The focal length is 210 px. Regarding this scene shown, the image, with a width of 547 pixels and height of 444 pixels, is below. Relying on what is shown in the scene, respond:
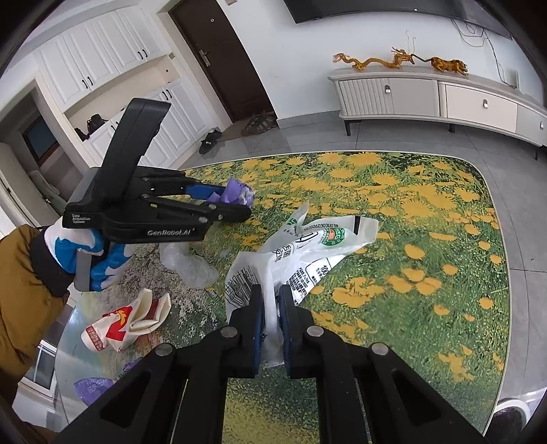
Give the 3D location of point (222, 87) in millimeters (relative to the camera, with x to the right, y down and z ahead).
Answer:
(-579, -1848, 2069)

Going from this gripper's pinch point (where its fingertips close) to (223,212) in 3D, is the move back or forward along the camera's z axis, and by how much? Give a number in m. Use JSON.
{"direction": "forward", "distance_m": 0.065}

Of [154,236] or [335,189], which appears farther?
[335,189]

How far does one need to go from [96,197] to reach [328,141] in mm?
1321

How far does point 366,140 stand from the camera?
41.67 inches

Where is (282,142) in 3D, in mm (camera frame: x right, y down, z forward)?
(95, -690, 1418)

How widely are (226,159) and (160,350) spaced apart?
1733 millimetres

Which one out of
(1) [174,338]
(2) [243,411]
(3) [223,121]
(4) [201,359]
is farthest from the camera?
(3) [223,121]

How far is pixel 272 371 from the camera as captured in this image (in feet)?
0.38

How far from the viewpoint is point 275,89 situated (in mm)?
1357

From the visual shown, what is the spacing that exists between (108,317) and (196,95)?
105.30 inches

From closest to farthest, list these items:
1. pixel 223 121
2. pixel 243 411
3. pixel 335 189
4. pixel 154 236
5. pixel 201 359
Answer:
pixel 201 359, pixel 243 411, pixel 154 236, pixel 335 189, pixel 223 121

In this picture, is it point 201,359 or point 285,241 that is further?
point 285,241

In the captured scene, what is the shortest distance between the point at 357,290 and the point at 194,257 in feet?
0.47

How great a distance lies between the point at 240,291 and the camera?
0.403ft

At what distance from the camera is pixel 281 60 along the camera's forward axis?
44.00 inches

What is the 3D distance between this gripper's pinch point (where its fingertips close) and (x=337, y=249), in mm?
56

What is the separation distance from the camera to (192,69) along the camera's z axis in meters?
1.78

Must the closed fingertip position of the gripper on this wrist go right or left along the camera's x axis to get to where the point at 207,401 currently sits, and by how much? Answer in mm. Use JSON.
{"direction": "left", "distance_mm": 19}

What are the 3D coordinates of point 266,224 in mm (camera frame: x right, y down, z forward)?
(-4, -13, 210)

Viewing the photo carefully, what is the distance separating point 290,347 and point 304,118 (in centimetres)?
173.2

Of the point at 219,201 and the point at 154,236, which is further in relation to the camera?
the point at 219,201

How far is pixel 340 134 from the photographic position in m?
1.20

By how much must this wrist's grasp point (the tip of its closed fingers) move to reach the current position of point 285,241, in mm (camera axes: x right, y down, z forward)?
(10, -34, 15)

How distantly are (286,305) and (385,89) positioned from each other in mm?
1257

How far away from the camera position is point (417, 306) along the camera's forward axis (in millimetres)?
103

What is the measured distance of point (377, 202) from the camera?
6.70 inches
